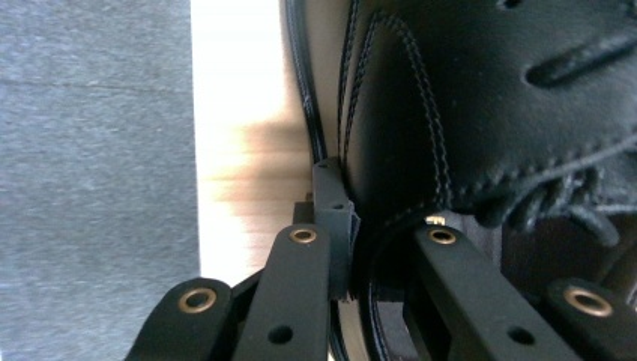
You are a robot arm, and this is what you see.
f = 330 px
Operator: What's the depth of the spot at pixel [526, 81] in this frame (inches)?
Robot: 2.5 in
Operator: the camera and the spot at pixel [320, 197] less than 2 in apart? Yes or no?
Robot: no
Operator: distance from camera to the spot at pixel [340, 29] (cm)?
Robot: 9.5 cm
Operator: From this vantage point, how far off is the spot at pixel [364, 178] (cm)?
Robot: 8.7 cm
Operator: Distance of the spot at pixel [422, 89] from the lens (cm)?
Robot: 7.1 cm
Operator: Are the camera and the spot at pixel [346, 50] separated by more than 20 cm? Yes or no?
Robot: no
